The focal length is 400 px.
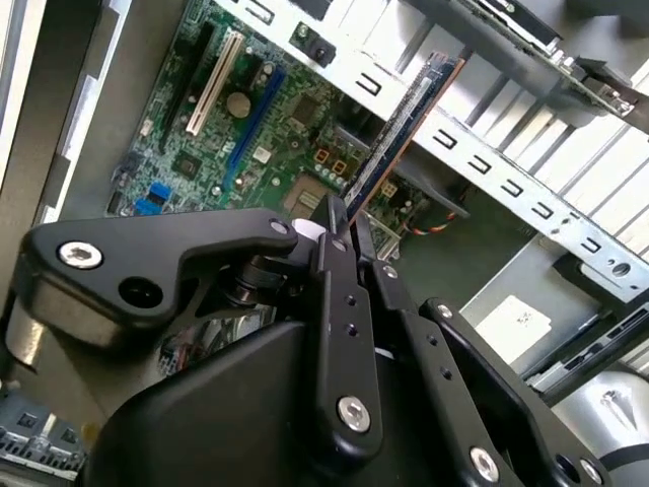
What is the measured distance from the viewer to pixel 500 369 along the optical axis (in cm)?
10.0

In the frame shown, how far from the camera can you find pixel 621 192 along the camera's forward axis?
37.0 centimetres

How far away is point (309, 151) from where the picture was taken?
0.352 m

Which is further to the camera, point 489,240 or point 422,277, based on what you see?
point 422,277

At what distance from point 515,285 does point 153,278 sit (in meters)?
0.230

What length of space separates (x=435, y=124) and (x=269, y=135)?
193 millimetres

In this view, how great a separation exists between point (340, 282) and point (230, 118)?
27.8cm

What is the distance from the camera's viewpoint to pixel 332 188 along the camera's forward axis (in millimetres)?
366

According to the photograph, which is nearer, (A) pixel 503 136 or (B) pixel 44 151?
(B) pixel 44 151

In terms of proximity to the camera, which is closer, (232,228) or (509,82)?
(232,228)

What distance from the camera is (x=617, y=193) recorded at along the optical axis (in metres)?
0.370

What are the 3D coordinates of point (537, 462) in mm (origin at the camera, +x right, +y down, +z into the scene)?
(42, 43, 78)

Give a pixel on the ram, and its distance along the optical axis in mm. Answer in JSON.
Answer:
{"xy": [406, 116], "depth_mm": 135}

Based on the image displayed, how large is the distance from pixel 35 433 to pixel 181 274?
1.194 feet

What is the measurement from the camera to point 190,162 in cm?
35.6

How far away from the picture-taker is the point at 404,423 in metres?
0.075

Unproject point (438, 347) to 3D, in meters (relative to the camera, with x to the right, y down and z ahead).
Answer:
(0.026, 0.024, 0.092)

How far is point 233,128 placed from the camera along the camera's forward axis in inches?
13.48
